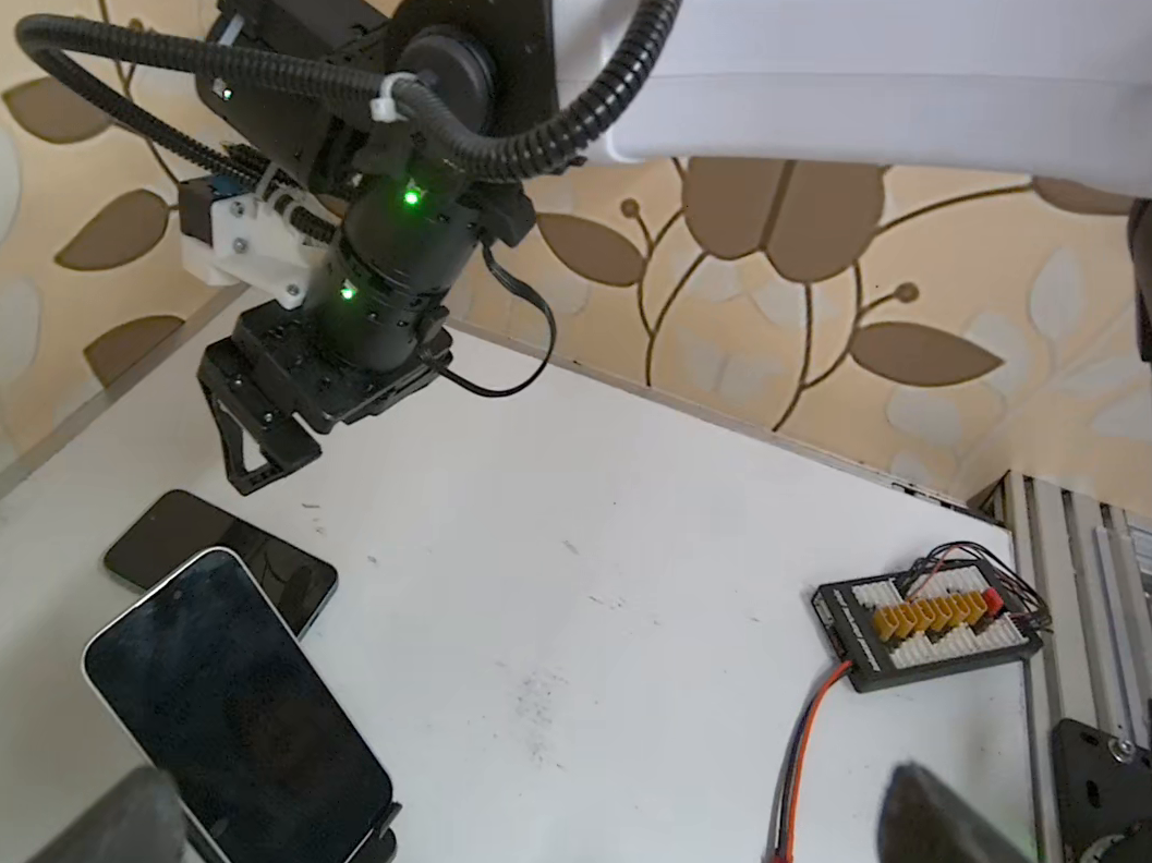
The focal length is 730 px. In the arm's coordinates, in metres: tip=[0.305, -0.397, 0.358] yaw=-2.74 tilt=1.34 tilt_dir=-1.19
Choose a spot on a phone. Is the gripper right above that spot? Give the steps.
Phone: at (238, 736)
Going straight down, the gripper lands: below the picture
Gap right in the picture ≈ -0.110 m
Gap up in the picture ≈ 0.109 m
Picture right, in the arm's axes = (cos(yaw), sin(yaw)) = (cos(-2.74), sin(-2.74)) = (-0.920, -0.391)
Picture up, in the arm's axes = (-sin(yaw), cos(yaw)) = (0.391, -0.920)
Move = gap right × picture right + gap up × picture up = -0.110 × (-0.920, -0.391) + 0.109 × (0.391, -0.920) = (0.144, -0.057) m
Goal = tip + move = (0.305, -0.397) + (0.144, -0.057) = (0.449, -0.454) m
Distance to move = √(0.144² + (-0.057)²) = 0.155 m
Lined up (within 0.02 m)? 0.155 ≥ 0.02, so no
